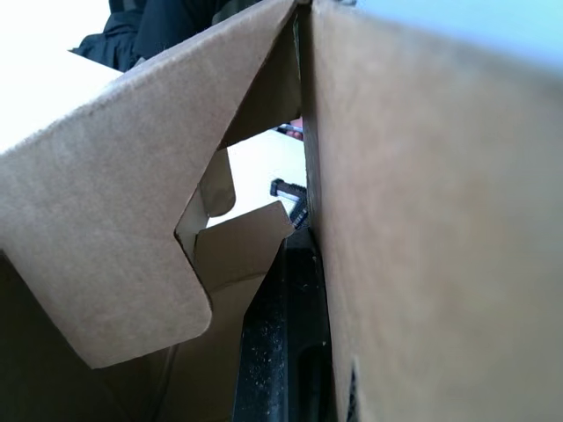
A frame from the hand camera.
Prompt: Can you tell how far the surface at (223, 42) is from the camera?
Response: ~2.0in

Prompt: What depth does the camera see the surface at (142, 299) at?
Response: ~2.4in

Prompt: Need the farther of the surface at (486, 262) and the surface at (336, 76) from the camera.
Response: The surface at (336, 76)

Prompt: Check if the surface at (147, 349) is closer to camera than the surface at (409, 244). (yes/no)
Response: No

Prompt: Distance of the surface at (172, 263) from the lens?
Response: ~2.3in

